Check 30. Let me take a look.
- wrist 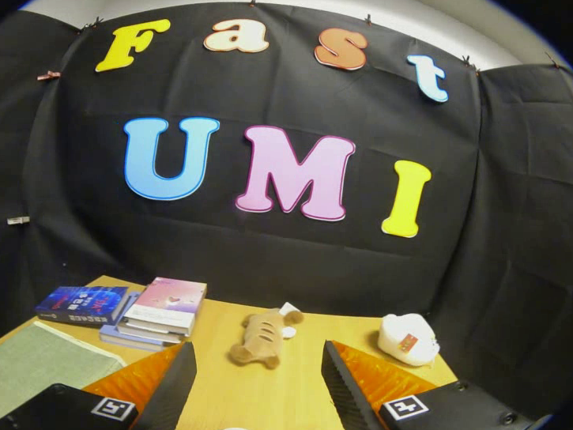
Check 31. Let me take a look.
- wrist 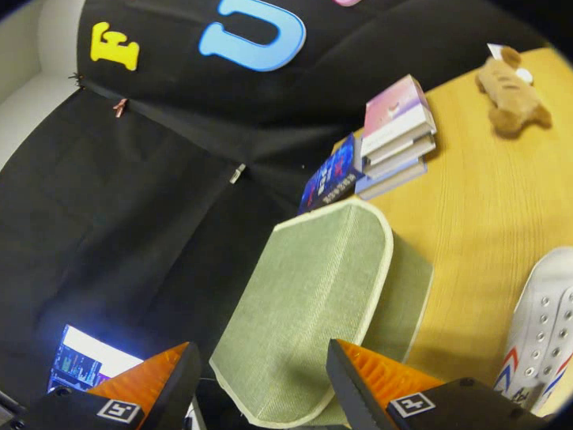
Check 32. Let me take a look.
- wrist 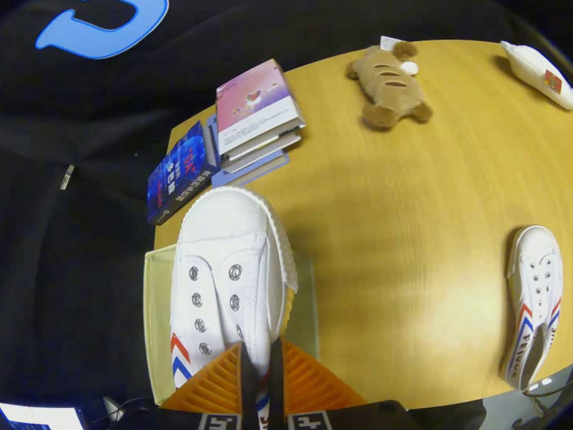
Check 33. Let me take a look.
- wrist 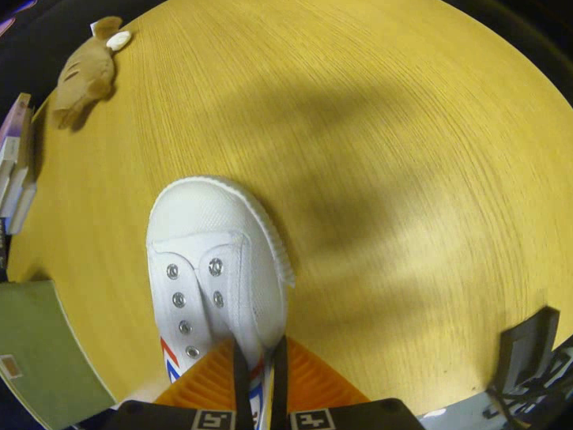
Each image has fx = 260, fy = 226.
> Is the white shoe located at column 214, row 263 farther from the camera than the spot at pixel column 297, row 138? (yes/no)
no
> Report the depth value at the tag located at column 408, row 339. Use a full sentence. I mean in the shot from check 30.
Looking through the camera, the tag located at column 408, row 339 is about 517 millimetres away.
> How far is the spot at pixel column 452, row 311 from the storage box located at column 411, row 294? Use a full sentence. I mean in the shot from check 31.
The spot at pixel column 452, row 311 and the storage box located at column 411, row 294 are 60 millimetres apart.
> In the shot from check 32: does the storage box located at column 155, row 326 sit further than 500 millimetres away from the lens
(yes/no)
no
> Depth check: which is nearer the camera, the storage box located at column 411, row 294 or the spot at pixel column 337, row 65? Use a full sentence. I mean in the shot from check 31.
Comparing the storage box located at column 411, row 294 and the spot at pixel column 337, row 65, the smaller distance from the camera belongs to the storage box located at column 411, row 294.
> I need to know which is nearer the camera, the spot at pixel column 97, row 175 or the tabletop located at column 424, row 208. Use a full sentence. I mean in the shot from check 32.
The spot at pixel column 97, row 175 and the tabletop located at column 424, row 208 differ in depth, and the closer of them is the tabletop located at column 424, row 208.
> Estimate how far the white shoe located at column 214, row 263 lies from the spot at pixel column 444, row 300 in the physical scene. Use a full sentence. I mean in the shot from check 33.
A straight line from the spot at pixel column 444, row 300 to the white shoe located at column 214, row 263 would be 149 millimetres long.
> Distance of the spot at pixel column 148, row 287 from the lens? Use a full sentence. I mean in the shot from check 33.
The image puts the spot at pixel column 148, row 287 at a depth of 214 millimetres.
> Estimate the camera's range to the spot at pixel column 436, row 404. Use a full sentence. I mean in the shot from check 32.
Seen from the camera, the spot at pixel column 436, row 404 lies at a depth of 223 millimetres.
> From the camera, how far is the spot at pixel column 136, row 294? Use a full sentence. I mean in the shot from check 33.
Relative to the camera, the spot at pixel column 136, row 294 sits at a depth of 219 millimetres.
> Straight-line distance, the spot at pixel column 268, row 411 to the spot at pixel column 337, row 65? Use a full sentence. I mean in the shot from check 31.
The real-world distance between the spot at pixel column 268, row 411 and the spot at pixel column 337, row 65 is approximately 891 millimetres.
